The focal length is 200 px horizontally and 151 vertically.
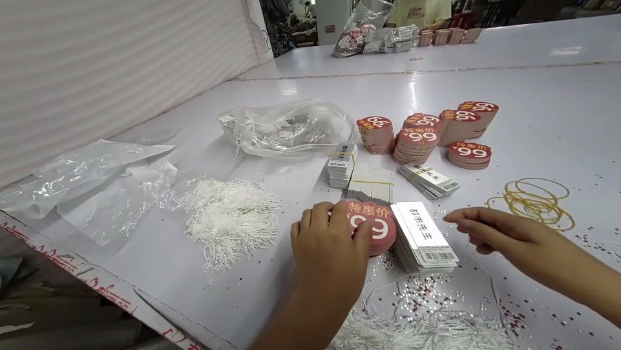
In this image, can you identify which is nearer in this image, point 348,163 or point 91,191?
point 348,163

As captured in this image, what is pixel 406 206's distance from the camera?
29.7cm

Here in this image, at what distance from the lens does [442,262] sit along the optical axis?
0.249m

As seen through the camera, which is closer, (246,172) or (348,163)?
(348,163)

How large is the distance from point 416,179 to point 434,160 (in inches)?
4.08

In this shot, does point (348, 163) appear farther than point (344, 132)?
No

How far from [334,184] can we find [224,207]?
20.8 centimetres

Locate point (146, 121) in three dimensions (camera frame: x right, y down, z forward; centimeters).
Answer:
(-75.3, -32.4, 82.5)

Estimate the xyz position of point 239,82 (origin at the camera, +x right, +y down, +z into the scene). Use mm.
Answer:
(-421, -723, 1074)

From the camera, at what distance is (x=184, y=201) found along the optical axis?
422 mm

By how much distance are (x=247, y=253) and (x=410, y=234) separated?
0.238m

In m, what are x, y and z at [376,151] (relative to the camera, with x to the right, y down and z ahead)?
(0.151, -0.075, 0.473)

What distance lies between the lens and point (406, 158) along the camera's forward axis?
0.411 m

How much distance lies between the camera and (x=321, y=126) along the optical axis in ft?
1.476

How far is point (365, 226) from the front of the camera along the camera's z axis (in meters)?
0.255

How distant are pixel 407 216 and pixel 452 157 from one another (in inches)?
9.70

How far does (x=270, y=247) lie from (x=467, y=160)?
1.367 feet

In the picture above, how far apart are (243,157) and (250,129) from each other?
0.485ft

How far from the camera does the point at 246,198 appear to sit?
37.2cm

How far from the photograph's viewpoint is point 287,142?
17.98 inches

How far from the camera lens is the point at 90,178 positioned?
1.380ft
